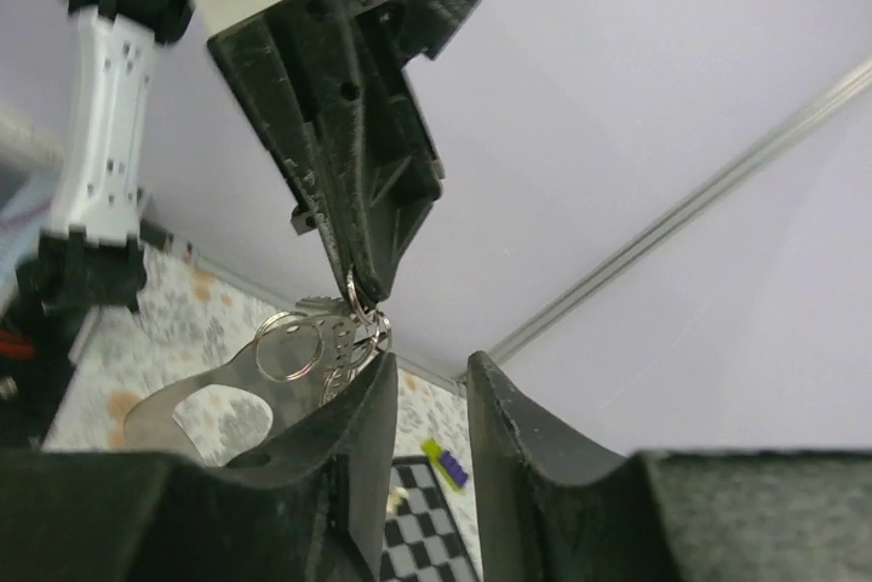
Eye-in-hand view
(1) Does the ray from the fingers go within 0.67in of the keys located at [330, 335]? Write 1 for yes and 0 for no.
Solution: 0
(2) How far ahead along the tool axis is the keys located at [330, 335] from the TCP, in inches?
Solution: 1.0in forward.
